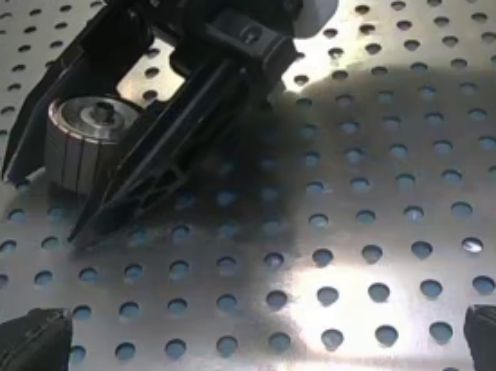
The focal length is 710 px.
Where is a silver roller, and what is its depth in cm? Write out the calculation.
Location: (89, 126)
Opposite edges: (58, 183), (101, 97)
Size in the image = √((101 - 58)² + (183 - 97)²) = 96 px
Physical size ≈ 3.3 cm
Distance from the camera = focal length · physical size / size in the image = 710 · 3.3 / 96 = 24.4 cm
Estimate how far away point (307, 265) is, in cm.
21.1
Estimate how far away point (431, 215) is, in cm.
21.5
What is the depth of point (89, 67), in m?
0.242
